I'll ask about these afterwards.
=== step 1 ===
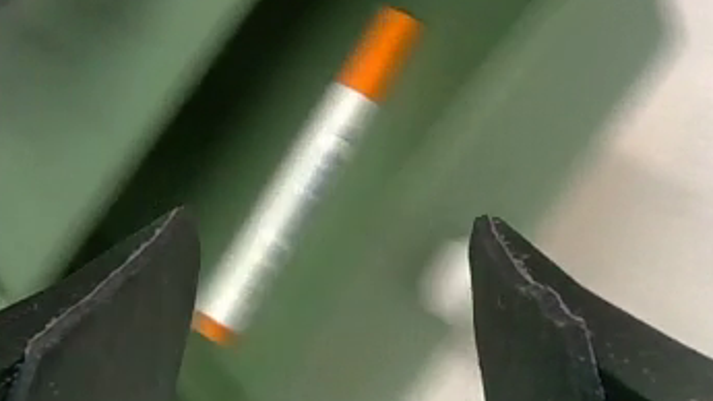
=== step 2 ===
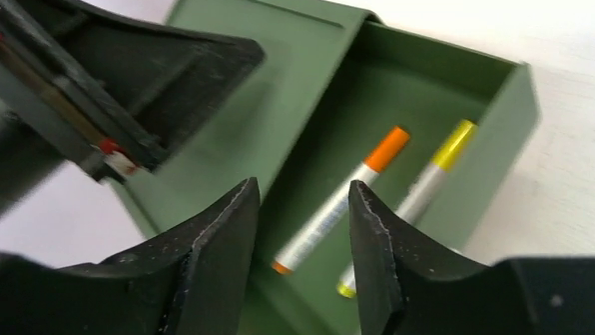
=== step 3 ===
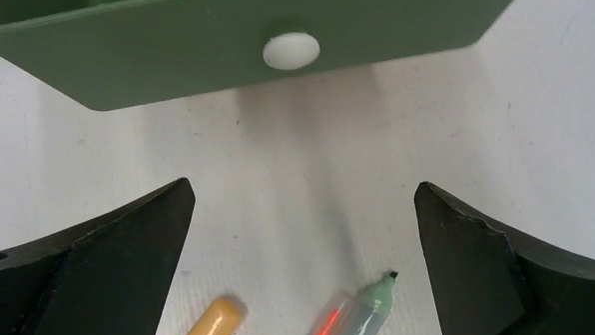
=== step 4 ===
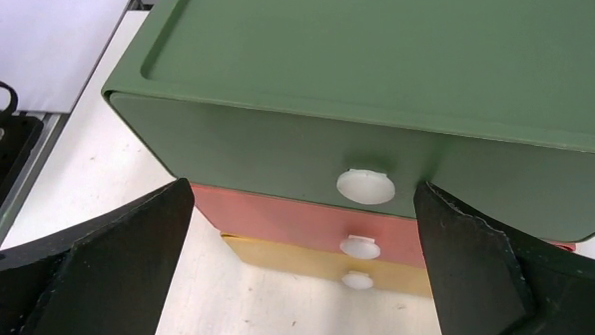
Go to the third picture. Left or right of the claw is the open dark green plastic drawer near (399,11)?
right
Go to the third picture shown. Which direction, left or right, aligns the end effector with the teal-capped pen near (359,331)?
right
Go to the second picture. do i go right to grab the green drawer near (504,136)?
yes
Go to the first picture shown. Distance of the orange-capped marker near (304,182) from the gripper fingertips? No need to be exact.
~118 mm
